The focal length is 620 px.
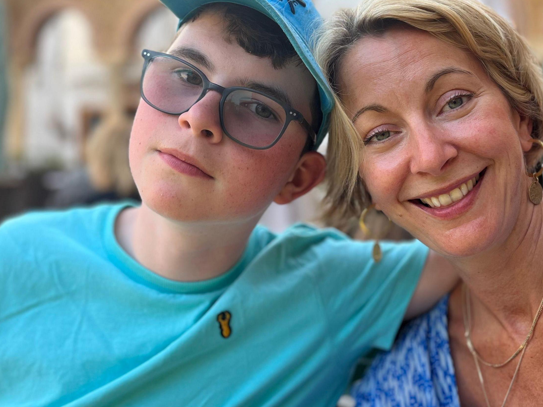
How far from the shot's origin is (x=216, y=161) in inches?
51.1

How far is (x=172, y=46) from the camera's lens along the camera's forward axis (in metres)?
1.43

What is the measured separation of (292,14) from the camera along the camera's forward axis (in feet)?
4.45

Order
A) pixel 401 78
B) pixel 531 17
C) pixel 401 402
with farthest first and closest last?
pixel 531 17 → pixel 401 402 → pixel 401 78

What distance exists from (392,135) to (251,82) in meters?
0.32

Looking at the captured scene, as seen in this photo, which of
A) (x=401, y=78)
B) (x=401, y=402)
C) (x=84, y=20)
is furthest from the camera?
(x=84, y=20)

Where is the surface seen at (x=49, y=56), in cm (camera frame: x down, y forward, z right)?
(-547, 2393, -821)

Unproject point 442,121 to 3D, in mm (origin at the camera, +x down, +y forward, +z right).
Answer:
(-171, 1261, 356)

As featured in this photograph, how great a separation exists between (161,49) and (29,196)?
23.2ft

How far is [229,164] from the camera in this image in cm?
131

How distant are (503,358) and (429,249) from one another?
371 millimetres

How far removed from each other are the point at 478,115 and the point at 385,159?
0.70 feet

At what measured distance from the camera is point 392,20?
1.31 m

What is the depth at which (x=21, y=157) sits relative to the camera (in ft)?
55.0

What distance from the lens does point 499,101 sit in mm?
1276

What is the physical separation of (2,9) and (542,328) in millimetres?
10399

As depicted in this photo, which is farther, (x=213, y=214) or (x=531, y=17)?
(x=531, y=17)

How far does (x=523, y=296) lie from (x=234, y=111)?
77cm

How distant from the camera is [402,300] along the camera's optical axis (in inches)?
62.7

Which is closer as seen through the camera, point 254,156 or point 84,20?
point 254,156

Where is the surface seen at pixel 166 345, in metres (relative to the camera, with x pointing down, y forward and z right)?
(0.32, 1.43, -0.23)

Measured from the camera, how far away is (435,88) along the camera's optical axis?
1248 mm
